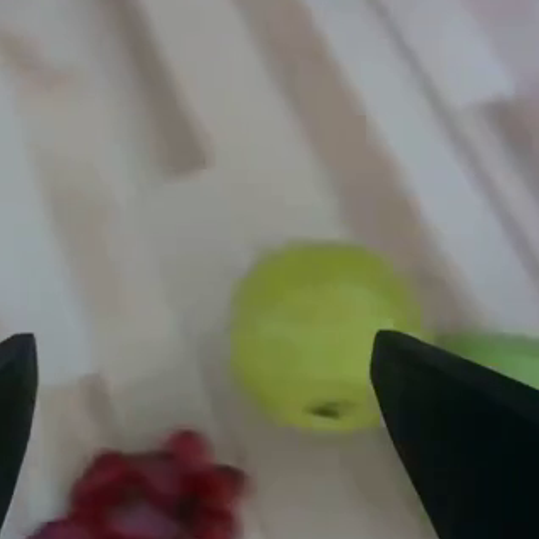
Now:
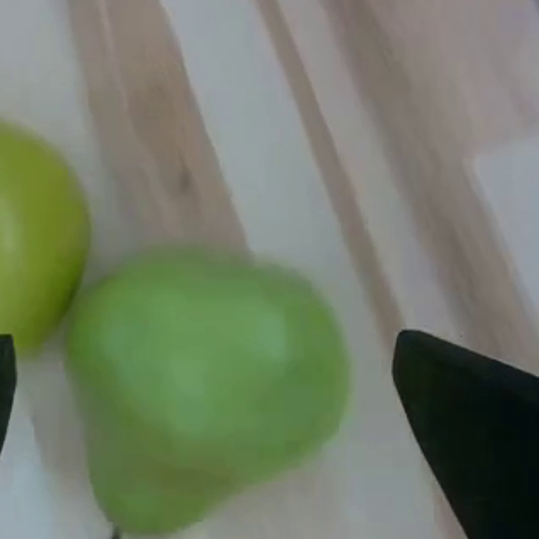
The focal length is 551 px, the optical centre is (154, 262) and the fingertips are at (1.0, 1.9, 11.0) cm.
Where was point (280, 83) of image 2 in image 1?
[486, 199]
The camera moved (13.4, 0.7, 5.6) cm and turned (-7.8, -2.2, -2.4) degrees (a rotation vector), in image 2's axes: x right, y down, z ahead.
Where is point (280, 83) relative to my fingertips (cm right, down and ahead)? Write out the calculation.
In image 1: (486, 199)
Lens distortion: small
With the camera's turn undone = (486, 199) rotated by (7.8, 2.2, 2.4) degrees = (528, 134)
Disparity in x = 528 - 280 = 248 px
Pixels from centre = 528 - 154 = 374 px
Depth = (focal length · move right - pixels from centre · move ahead) / disparity = (551 · 13.4 - 374 · 5.6) / 248 = (7383.4 - 2094.4) / 248 = 5289 / 248 = 21.3 cm
Right of the camera = (x - centre x) · depth / focal length = (280 - 154) · 21.3 / 551 = 4.9 cm
Down from the camera = (y - centre y) · depth / focal length = (83 - 262) · 21.3 / 551 = -6.9 cm
Offset = (right, down, depth) - fingertips = (4.9, -6.9, 21.3) - (1.0, 1.9, 11.0) = (3.9, -8.8, 10.3) cm
Is that point where the fingertips would close? no
